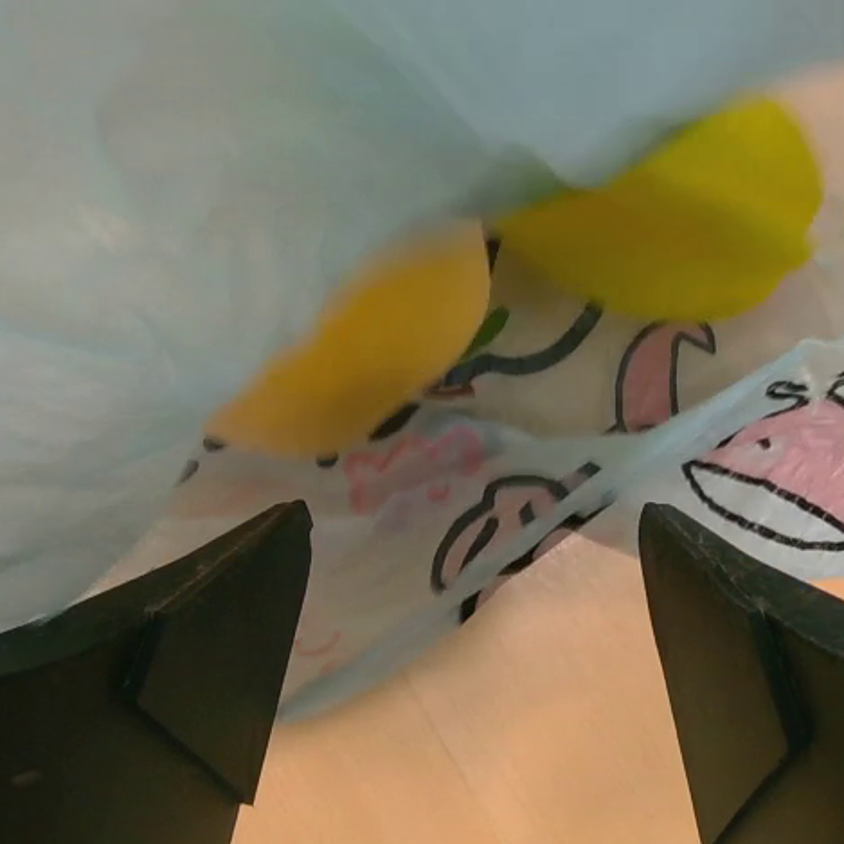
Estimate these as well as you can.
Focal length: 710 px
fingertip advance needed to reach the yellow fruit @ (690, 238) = 5.7 centimetres
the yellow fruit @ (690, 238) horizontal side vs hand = Right
